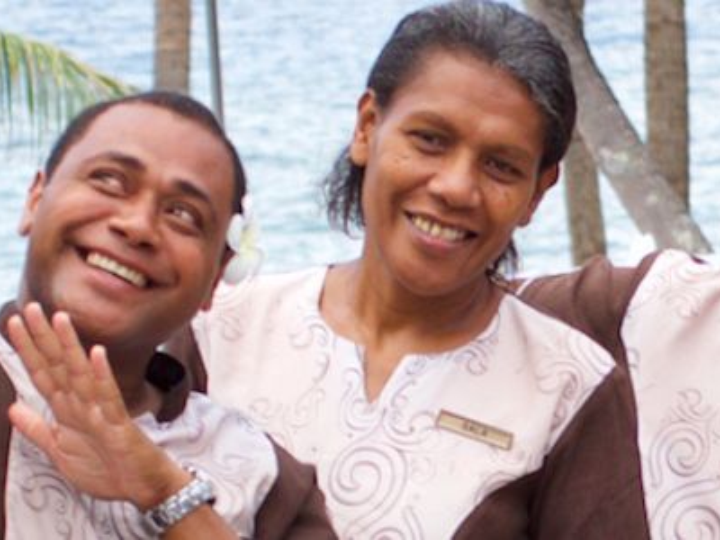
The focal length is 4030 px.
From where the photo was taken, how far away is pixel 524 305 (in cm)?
380

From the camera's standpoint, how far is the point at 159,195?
3.45m

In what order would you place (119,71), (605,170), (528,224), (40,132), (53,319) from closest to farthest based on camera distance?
(53,319)
(528,224)
(605,170)
(40,132)
(119,71)

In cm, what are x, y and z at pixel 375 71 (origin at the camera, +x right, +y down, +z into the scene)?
(1, -19, 384)

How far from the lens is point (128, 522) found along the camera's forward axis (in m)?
3.38

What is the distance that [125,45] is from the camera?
7688 centimetres

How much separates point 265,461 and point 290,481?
0.09 feet

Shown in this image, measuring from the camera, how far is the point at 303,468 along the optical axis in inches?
140

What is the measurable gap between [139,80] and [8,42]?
139ft

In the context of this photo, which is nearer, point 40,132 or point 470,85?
point 470,85

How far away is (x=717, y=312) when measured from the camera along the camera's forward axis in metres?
3.88

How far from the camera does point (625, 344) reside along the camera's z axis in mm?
3892

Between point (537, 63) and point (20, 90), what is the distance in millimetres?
24137

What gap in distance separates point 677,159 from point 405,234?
49.0 feet

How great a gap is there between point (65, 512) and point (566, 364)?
0.54 m

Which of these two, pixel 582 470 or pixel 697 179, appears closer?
pixel 582 470

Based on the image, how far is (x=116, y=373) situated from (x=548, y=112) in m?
0.51

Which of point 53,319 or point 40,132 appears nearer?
point 53,319

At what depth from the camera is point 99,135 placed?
11.5 feet

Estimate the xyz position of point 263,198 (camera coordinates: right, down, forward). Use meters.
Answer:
(-1.63, -1.21, 68.77)

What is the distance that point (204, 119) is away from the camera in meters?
3.59

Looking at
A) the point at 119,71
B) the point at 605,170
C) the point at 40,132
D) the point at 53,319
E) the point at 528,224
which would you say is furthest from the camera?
the point at 119,71

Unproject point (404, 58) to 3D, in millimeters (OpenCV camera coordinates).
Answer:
(41, -196, 3746)
